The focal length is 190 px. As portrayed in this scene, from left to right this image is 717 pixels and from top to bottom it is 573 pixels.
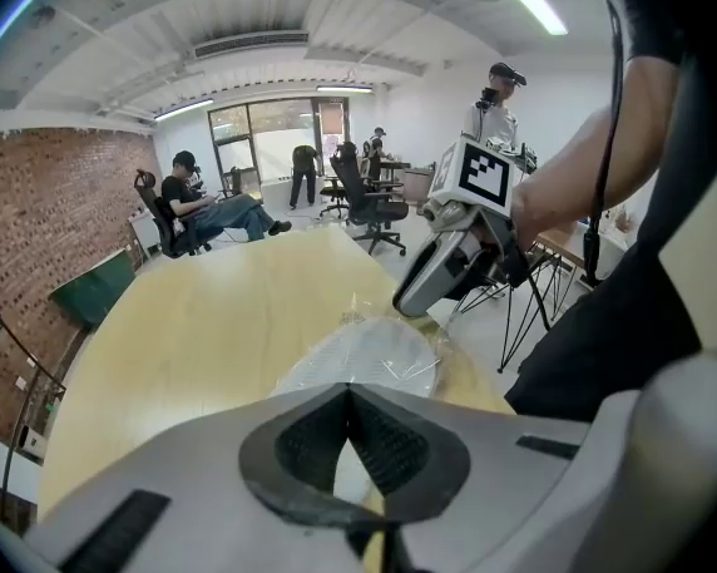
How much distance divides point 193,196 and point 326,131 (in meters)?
4.257

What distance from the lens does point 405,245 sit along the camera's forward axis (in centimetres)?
219.4

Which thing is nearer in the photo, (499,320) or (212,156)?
(499,320)

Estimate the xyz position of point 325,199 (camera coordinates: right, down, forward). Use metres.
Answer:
(-0.703, -1.889, 3.887)

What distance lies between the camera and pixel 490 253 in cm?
18.6

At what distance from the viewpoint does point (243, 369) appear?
171mm

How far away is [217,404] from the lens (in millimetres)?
136

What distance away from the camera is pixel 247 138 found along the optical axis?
3499 mm

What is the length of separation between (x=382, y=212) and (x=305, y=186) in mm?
2746

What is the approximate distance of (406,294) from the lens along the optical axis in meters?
0.194

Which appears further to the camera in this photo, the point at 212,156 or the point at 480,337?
the point at 212,156

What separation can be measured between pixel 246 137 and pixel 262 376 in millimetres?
5623

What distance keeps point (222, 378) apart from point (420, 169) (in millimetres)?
4222

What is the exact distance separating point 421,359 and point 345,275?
0.200m

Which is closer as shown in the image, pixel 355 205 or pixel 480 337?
pixel 480 337

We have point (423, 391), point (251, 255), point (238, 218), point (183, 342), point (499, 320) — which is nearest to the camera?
point (423, 391)

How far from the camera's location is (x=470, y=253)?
0.574 feet

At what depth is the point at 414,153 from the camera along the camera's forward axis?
150.53 inches

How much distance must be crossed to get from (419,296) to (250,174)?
214.23 inches

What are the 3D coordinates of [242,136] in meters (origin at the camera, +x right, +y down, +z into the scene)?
(-2.725, -3.697, 3.422)

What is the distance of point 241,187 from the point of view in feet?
12.634

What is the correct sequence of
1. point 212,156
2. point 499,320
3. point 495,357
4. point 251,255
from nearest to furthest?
point 251,255 → point 495,357 → point 499,320 → point 212,156

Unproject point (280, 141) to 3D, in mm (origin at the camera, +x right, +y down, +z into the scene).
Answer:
(-1887, -3663, 3850)
